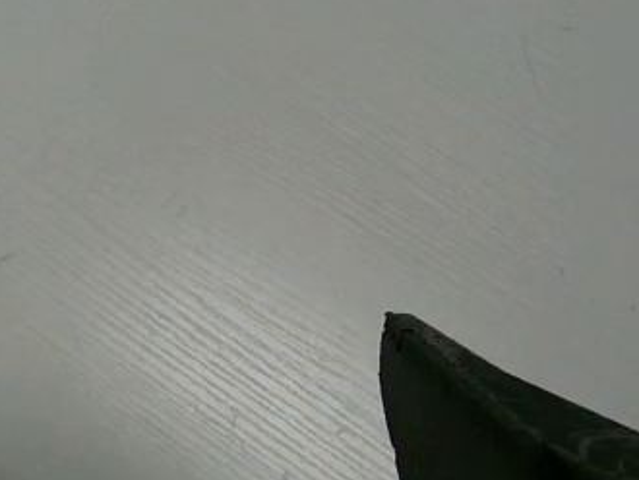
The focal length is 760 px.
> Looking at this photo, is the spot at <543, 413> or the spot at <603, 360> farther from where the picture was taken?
spot at <603, 360>
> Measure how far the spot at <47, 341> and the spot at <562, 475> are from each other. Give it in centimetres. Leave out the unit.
27.2
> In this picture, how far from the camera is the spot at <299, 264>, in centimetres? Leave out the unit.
34.9
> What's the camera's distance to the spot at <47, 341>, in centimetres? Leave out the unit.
31.2
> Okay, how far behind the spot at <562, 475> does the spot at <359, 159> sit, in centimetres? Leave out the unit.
28.9
